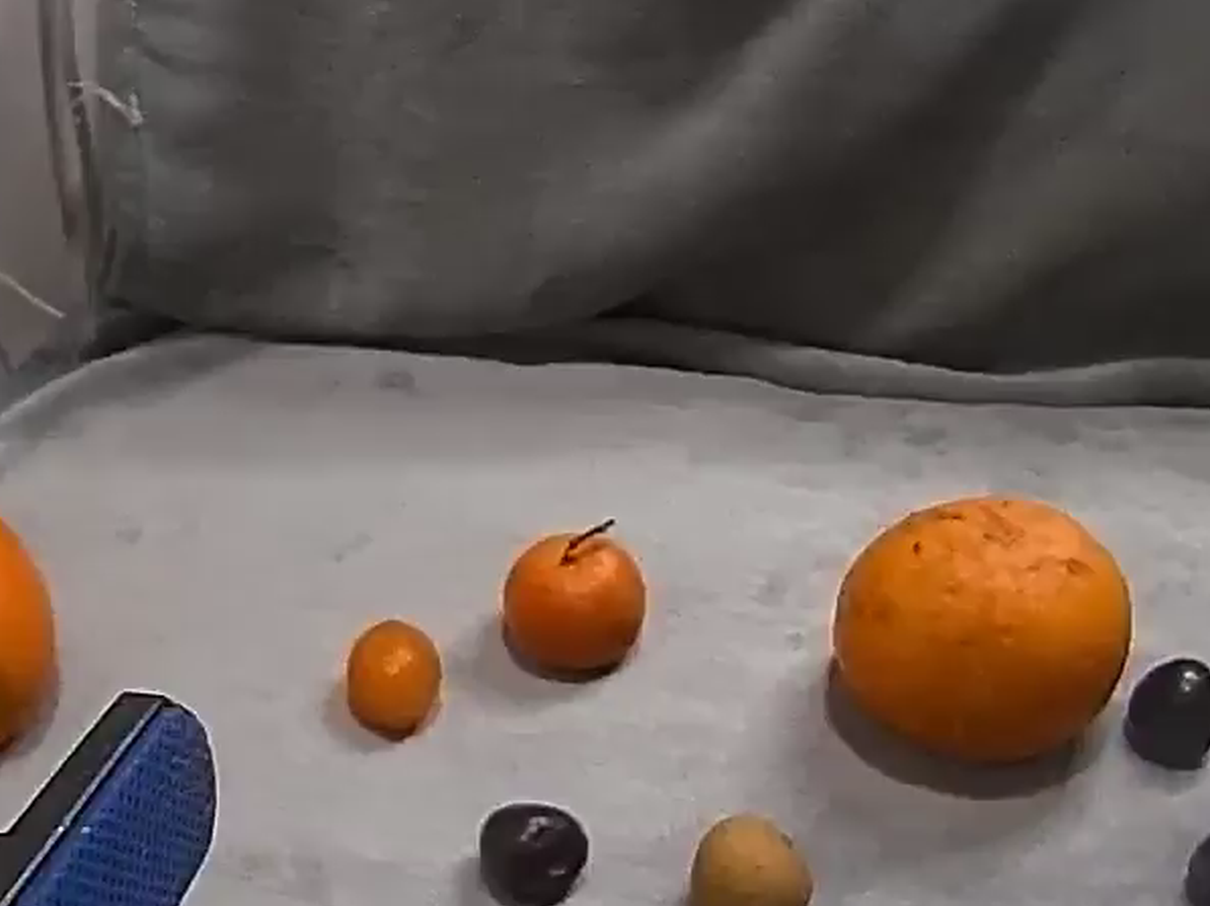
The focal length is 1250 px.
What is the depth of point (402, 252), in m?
0.43
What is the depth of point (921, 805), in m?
0.28
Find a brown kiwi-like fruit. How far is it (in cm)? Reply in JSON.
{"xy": [746, 878], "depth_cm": 24.1}
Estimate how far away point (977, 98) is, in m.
0.42
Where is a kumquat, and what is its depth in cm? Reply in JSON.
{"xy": [390, 675], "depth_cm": 28.8}
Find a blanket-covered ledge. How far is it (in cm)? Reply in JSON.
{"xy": [967, 65], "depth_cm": 40.6}
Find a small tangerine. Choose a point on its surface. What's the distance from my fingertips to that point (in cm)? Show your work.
Where the fingertips would meet: at (738, 664), depth ≈ 13.1 cm
Small tangerine: at (572, 598), depth ≈ 31.0 cm
Ahead = object depth - fingertip depth = 31.0 - 13.1 = 17.9 cm
Right of the fingertips ≈ -4.2 cm
Down from the fingertips ≈ 3.1 cm
Total distance = sqrt(ahead^2 + right^2 + down^2) = sqrt(17.9^2 + (-4.2)^2 + 3.1^2) = 18.6 cm
